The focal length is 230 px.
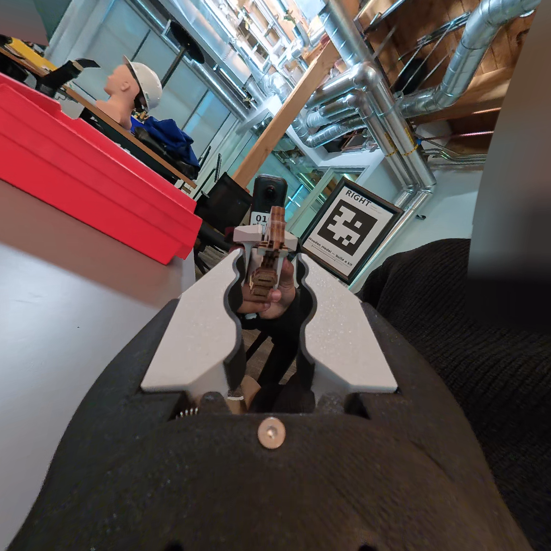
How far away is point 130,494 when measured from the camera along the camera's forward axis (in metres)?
0.04

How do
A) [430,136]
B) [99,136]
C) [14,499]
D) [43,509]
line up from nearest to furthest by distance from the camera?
[43,509] → [14,499] → [99,136] → [430,136]

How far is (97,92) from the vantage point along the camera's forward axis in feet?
15.21

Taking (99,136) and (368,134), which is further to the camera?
(368,134)

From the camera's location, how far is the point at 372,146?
3.20 metres

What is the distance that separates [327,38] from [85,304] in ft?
11.43

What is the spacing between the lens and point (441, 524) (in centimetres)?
3.9

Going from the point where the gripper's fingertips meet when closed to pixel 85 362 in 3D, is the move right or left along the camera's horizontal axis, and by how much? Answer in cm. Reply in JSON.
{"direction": "left", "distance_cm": 13.8}

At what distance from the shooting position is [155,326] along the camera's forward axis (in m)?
0.08

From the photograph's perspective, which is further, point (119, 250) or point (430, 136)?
point (430, 136)

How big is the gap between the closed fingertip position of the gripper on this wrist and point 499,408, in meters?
0.21

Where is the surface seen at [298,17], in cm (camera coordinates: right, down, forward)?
(22.8, -251.4, 225.4)

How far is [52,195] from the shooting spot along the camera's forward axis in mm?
308

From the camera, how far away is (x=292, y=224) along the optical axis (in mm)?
4266

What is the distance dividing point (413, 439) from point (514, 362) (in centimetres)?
21.0

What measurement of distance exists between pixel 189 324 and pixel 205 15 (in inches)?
207.31

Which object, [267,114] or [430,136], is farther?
[267,114]

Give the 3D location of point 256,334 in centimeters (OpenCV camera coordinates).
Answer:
(-14.9, 46.2, 180.4)

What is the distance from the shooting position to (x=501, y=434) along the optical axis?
0.17m

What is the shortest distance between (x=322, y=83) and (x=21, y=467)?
3816 millimetres

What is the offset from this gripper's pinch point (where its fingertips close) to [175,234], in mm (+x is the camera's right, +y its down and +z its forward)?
(-162, -52, 222)

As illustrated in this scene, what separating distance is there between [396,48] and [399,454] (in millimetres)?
3975

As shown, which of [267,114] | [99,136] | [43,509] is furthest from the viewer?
[267,114]

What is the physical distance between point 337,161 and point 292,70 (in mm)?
1484

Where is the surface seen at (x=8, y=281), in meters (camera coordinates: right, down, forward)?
(-0.209, 0.005, 0.181)

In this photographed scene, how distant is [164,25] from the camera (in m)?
4.41

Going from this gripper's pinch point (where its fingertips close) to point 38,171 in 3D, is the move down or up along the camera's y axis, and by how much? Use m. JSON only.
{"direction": "up", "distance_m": 0.117}
